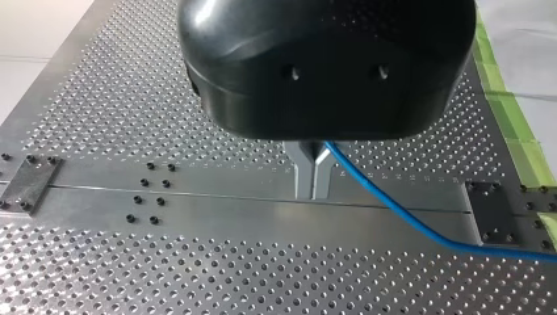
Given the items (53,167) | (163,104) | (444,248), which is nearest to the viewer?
(444,248)

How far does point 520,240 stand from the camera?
1.663ft

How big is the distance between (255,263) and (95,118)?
36.6cm

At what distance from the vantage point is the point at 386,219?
1.723 feet

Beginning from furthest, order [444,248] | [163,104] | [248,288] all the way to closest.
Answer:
[163,104]
[444,248]
[248,288]

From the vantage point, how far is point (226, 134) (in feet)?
2.06

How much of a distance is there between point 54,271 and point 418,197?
0.47 m

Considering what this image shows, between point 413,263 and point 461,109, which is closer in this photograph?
point 413,263

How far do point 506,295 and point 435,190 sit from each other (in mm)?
158

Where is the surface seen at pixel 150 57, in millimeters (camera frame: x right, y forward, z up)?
(-248, 750, 212)

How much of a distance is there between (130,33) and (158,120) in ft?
0.90

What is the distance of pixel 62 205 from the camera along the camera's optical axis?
0.53 meters

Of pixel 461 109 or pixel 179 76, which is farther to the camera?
pixel 179 76

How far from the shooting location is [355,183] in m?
0.56

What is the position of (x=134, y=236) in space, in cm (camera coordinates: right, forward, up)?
(-18.6, 50.1, -8.4)

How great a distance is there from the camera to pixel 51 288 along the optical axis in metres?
0.46

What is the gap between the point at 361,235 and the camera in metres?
0.51

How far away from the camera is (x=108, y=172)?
22.37 inches

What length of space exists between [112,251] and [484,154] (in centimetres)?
53.9

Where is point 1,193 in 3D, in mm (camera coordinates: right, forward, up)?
(-380, 541, -32)

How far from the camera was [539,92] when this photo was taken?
70.8 cm

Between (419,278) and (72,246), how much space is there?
0.42m

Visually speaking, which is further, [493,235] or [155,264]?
[493,235]
